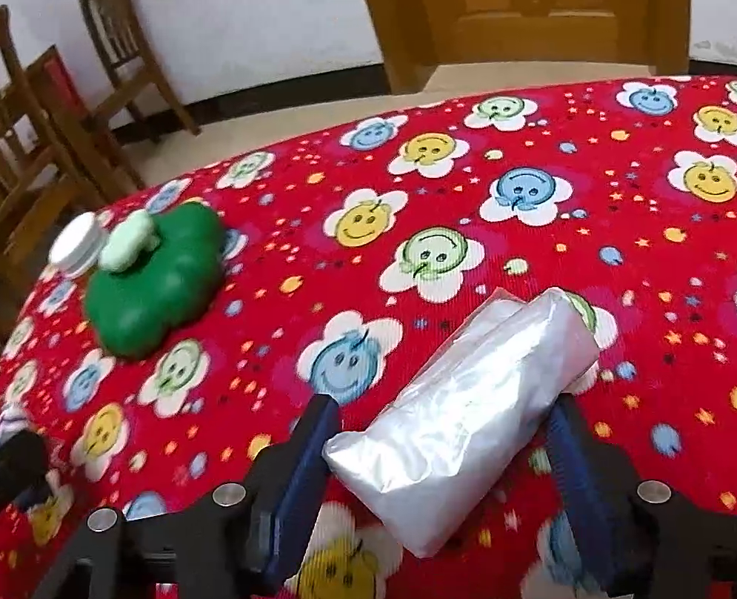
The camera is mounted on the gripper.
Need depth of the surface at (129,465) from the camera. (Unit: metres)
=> 0.17 m from the camera.
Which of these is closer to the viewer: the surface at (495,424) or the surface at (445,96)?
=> Closer: the surface at (495,424)
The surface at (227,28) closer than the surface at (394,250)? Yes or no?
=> no
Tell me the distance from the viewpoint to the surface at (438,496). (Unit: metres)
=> Estimated at 0.09 m.
